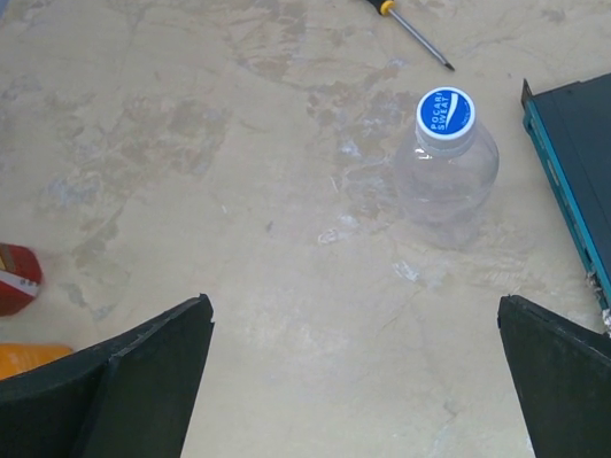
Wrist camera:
1. Left or right: which way does the small orange bottle travel to reach the blue cap at column 446, row 108 in this shot?
right
2. Relative to the blue cap at column 446, row 108, is the small orange bottle up or down in the image?
down
3. Imagine the robot picked up the blue cap at column 446, row 108 and placed it at the small orange bottle. Would it have moved the object closer to the camera or farther from the camera?
farther
